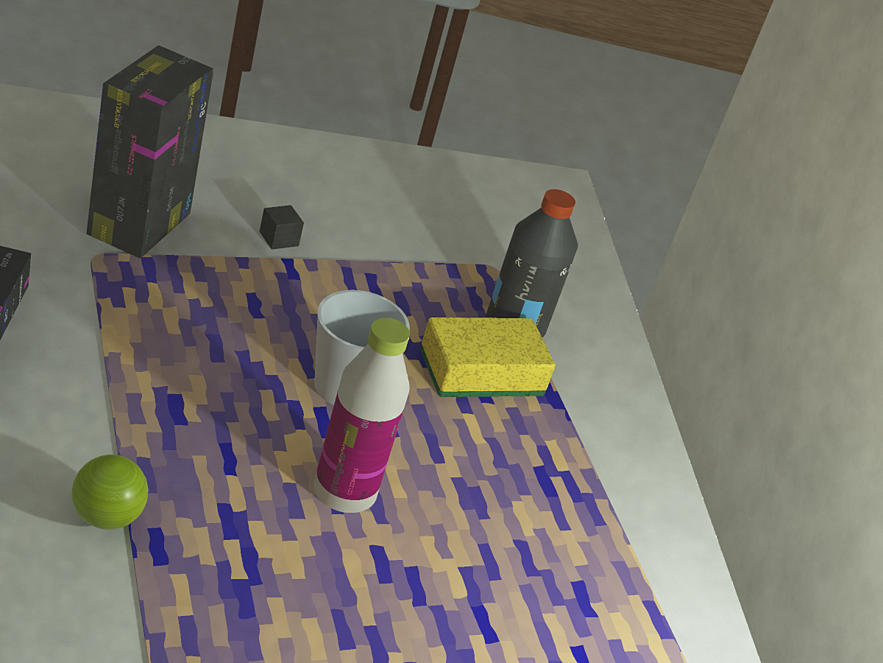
Measured across, the bottle seen at <364, 421> comes to 5.3 centimeters.
The true width of the ball is 5.5 centimeters.
At full length, the sponge seen at <486, 357> measures close to 12.0 centimeters.
The scene depth at the ball is 105.9 centimeters.
From where the picture was taken, the box seen at <148, 149> is about 129.0 centimeters away.
